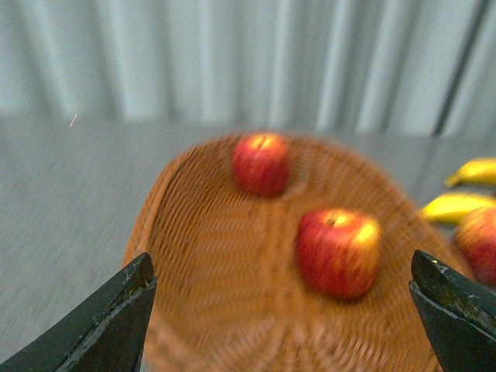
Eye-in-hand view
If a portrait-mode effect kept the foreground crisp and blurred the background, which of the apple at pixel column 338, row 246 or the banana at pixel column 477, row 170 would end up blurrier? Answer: the banana
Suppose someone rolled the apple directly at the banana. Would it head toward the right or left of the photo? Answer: right
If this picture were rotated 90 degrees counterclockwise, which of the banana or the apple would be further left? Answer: the banana
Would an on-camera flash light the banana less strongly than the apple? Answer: yes
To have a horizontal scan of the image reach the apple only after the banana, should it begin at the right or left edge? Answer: right
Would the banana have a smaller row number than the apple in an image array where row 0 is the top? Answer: yes
